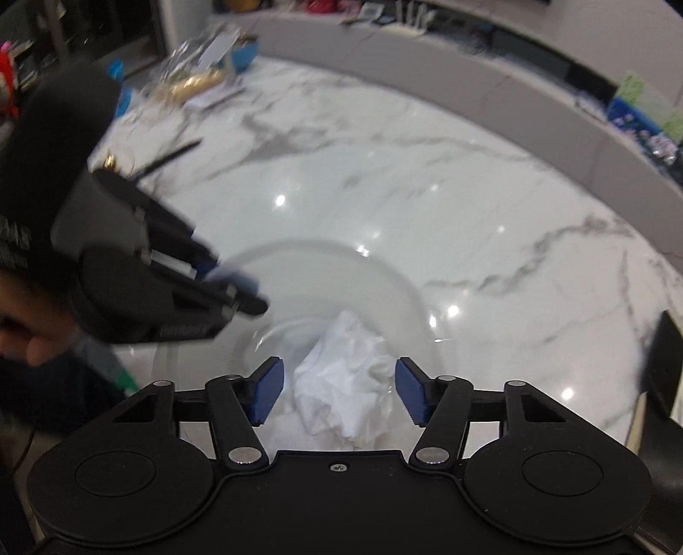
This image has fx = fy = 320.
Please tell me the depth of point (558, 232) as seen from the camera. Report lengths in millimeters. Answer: about 328 mm
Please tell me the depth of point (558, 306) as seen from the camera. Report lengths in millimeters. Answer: about 272 mm
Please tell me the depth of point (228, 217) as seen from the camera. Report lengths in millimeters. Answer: about 312 mm
